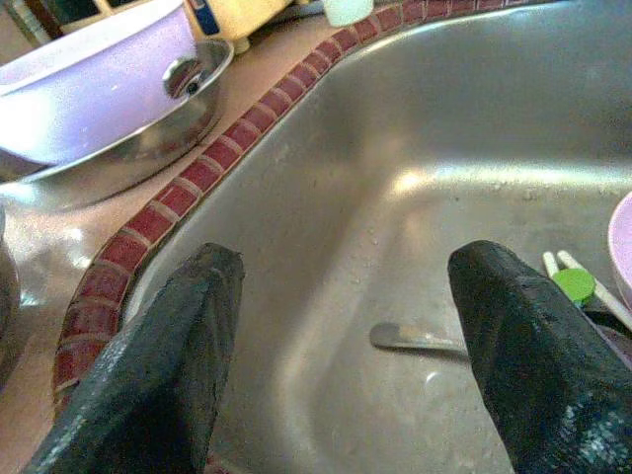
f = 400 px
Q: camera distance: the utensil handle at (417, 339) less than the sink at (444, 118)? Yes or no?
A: Yes
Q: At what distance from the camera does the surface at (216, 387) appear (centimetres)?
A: 7.3 cm
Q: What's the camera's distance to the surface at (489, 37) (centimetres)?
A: 25.5 cm
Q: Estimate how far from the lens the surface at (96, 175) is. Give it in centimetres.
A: 19.2 cm
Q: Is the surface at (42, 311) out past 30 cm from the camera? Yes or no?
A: No
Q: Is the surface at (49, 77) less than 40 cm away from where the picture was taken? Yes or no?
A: Yes
